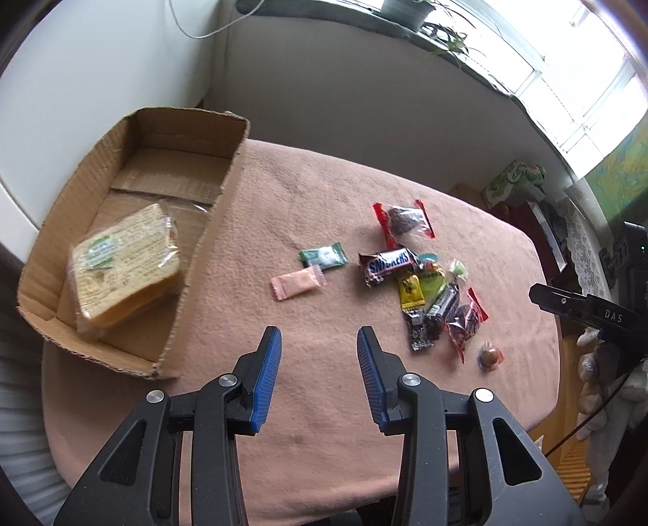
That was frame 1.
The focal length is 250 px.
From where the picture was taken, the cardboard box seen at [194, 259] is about 14.9 cm away.
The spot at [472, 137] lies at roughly 65.1 cm from the camera.
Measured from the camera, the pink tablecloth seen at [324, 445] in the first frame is 17.5 cm away.
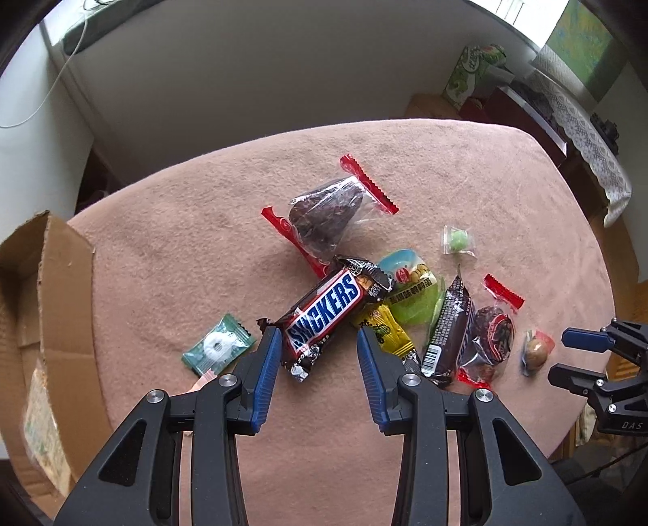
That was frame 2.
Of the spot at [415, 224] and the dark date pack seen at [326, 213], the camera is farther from the spot at [415, 224].
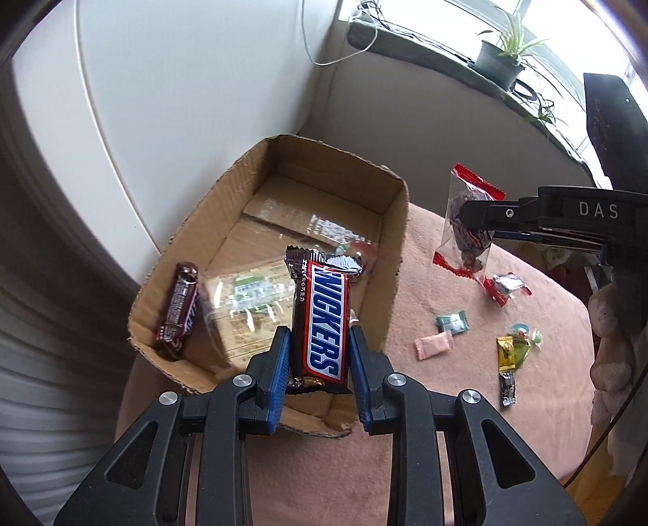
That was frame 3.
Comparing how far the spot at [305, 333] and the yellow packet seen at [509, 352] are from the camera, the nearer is the spot at [305, 333].
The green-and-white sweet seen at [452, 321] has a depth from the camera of 24.7 cm.
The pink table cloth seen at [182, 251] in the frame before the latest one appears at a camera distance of 15.7 cm.
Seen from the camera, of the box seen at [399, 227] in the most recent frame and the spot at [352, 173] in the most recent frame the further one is the spot at [352, 173] in the most recent frame.
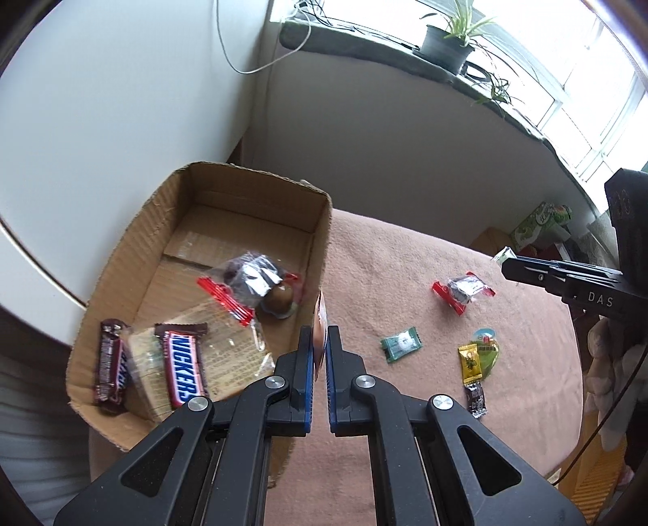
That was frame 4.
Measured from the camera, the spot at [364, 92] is 49.8 cm away.
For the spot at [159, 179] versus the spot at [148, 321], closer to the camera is the spot at [148, 321].
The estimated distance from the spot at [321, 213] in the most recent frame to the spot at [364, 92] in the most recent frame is 46.5 cm.
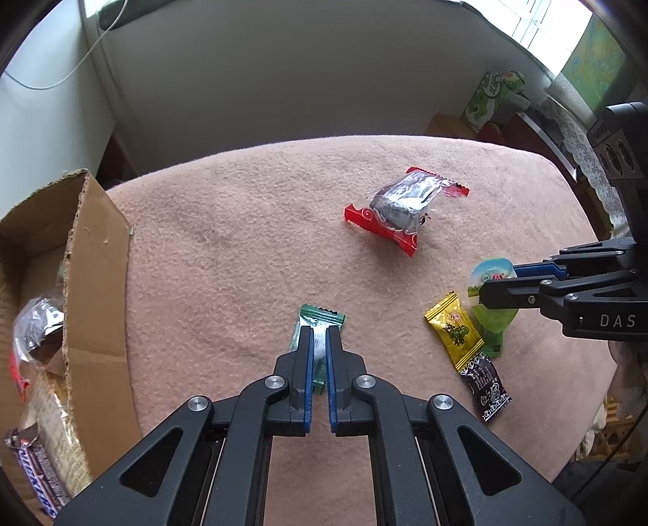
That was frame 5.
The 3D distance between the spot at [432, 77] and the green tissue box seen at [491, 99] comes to 24.2 cm.
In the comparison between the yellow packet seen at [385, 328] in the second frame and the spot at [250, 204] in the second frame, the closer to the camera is the yellow packet seen at [385, 328] in the second frame.
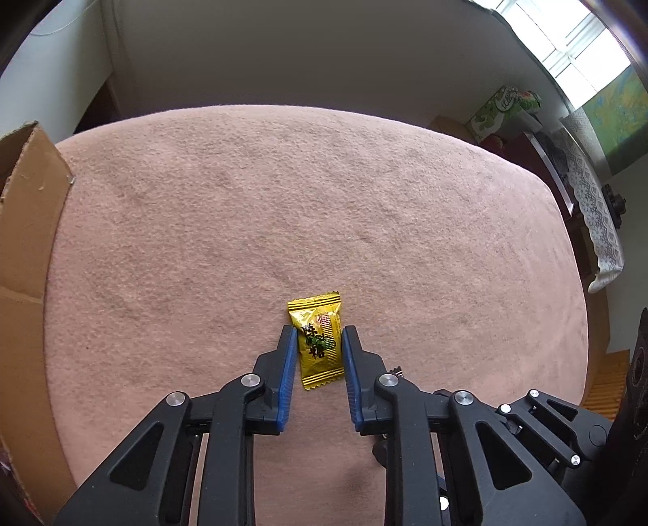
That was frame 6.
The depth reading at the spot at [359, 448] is 11.5 cm.
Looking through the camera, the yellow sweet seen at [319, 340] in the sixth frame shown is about 12.0 cm away.
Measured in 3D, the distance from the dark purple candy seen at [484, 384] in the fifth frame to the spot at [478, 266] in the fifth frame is 7.9 cm.
